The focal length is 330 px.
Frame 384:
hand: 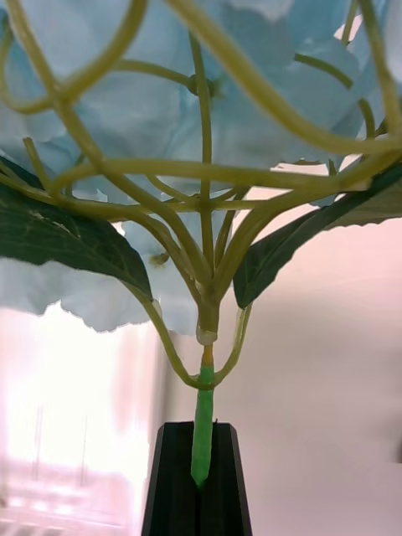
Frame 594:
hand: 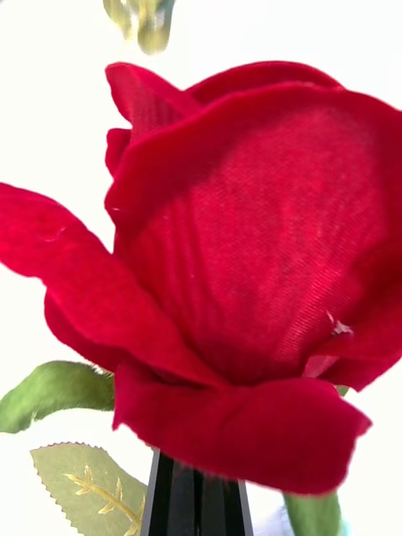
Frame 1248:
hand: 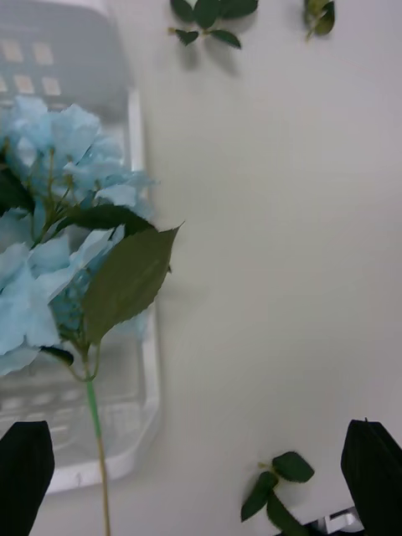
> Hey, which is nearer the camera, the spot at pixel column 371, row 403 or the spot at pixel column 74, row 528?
The spot at pixel column 74, row 528
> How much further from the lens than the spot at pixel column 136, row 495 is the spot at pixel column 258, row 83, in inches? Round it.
4 inches
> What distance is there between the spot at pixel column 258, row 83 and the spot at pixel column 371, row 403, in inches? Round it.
17 inches
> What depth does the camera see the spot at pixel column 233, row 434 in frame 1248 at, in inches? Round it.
14 inches
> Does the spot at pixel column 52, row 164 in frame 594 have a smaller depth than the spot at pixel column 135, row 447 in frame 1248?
Yep
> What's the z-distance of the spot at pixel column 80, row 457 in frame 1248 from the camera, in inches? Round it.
9 inches
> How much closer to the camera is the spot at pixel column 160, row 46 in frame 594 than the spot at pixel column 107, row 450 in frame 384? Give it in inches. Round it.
3 inches
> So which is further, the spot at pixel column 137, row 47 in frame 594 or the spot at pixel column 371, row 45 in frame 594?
The spot at pixel column 371, row 45 in frame 594
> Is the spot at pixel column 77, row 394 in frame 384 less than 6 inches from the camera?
Nope
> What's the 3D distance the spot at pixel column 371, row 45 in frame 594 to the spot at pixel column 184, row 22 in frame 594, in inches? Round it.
6 inches
